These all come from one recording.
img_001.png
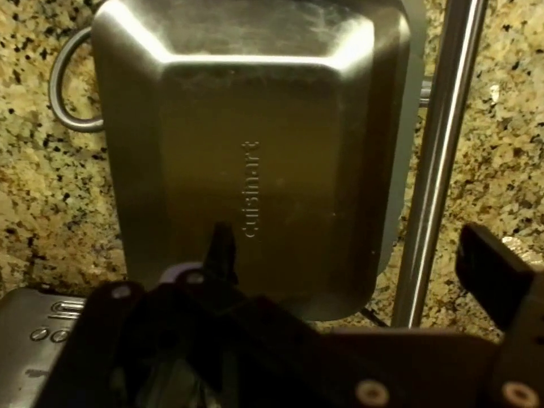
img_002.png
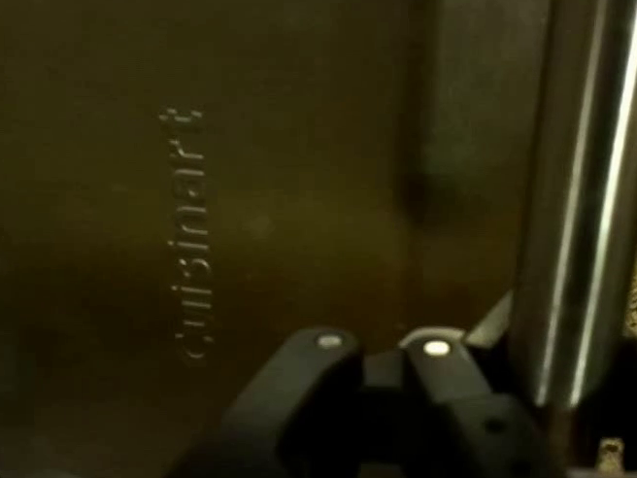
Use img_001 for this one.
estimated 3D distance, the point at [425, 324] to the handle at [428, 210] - 35.6cm
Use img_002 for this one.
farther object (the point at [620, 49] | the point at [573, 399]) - the point at [573, 399]
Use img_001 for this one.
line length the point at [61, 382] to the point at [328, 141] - 24.7cm
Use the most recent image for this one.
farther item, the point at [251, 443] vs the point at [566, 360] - the point at [566, 360]
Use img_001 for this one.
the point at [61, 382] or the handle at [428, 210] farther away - the handle at [428, 210]
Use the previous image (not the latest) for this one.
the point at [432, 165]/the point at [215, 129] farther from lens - the point at [215, 129]
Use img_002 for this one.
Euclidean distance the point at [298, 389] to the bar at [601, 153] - 6.2cm
